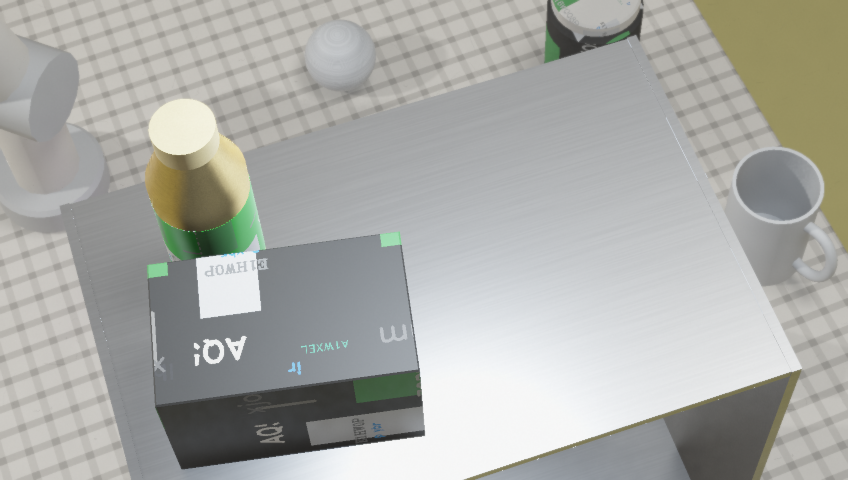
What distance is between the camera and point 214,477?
2.623ft

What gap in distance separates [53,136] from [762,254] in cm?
60.7

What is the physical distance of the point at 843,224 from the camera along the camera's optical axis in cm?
251.2

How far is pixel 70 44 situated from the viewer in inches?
63.51

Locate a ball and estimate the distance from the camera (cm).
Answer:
(340, 55), 152.1 cm

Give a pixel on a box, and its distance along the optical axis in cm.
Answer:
(285, 350), 74.9 cm

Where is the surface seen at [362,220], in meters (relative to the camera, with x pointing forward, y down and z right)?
(0.868, -0.010, -0.032)

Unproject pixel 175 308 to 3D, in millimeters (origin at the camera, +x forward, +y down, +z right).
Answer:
(761, 31, -114)

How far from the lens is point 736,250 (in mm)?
851

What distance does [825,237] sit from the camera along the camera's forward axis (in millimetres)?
1373

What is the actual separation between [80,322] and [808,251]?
2.116 feet

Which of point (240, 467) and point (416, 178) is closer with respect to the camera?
point (240, 467)

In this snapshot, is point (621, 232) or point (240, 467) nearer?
point (240, 467)

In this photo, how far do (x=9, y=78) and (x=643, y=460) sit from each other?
597 mm

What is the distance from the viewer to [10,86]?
1337mm

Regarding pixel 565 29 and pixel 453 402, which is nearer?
pixel 453 402

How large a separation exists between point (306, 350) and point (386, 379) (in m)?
0.038

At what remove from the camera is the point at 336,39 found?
4.997 feet

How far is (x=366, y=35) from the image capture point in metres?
1.540
